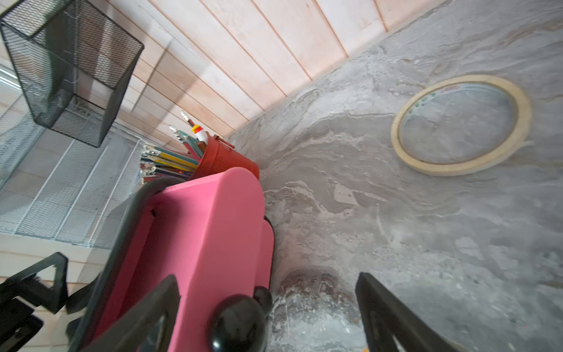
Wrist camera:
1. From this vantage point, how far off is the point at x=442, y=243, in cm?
16 cm.
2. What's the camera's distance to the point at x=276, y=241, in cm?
29 cm.
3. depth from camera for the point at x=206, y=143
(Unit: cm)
32 cm.
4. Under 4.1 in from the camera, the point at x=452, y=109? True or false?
False.
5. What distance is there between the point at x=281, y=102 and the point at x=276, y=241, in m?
0.28 m.
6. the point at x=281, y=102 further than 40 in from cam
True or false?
False.
